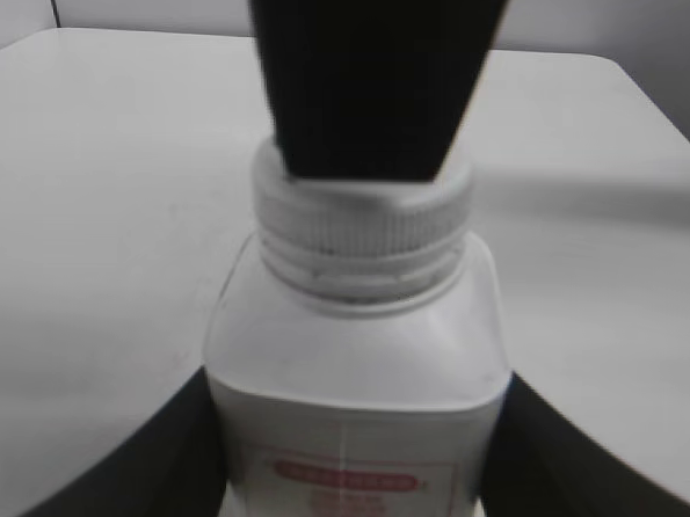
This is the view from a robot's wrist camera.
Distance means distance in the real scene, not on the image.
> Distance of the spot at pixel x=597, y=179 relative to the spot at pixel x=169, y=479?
roughly 355 mm
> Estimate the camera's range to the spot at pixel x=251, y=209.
roughly 328 mm
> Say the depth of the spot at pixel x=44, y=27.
roughly 592 mm
